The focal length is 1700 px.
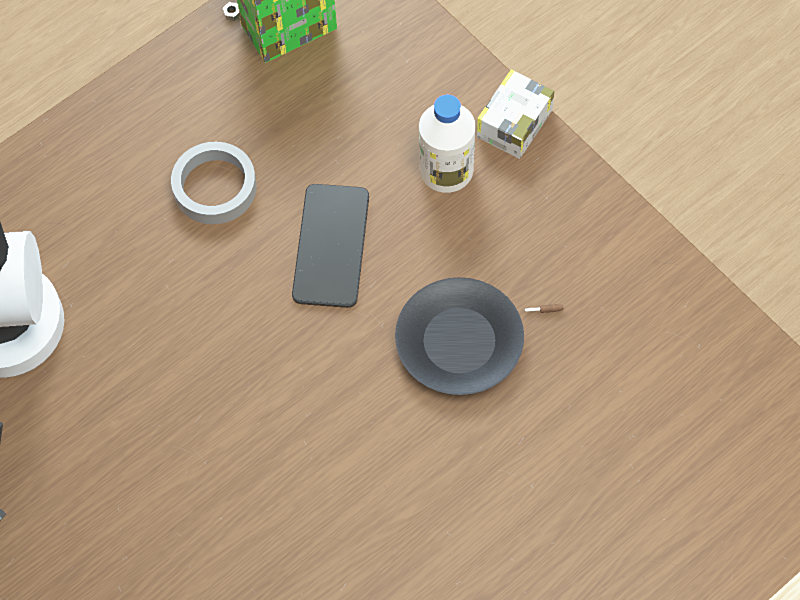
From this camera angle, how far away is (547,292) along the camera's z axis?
1963mm

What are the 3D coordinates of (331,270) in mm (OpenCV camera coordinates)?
(-79, -34, 1971)

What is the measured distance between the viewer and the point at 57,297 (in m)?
1.937

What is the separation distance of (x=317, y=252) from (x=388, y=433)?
0.780 feet

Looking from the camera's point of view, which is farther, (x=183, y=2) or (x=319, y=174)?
(x=183, y=2)

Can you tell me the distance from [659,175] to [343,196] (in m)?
1.148

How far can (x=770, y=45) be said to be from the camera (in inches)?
123.72

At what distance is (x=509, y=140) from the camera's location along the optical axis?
2.017m

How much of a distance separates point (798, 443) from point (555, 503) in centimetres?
27.9

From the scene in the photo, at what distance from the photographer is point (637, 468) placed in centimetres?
186.9

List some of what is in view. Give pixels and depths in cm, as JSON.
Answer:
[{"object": "bottle", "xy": [446, 145], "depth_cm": 193.1}, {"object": "box", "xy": [515, 114], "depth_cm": 201.6}]

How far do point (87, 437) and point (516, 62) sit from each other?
4.869 feet

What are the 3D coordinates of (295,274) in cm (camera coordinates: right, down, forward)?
(-12.1, -2.9, 197.0)

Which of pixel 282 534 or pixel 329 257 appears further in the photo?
pixel 329 257

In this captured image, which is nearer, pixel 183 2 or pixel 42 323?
pixel 42 323

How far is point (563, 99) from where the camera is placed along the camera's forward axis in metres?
3.100

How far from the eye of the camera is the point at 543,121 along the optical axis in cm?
205.6

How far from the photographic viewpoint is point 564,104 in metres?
3.095
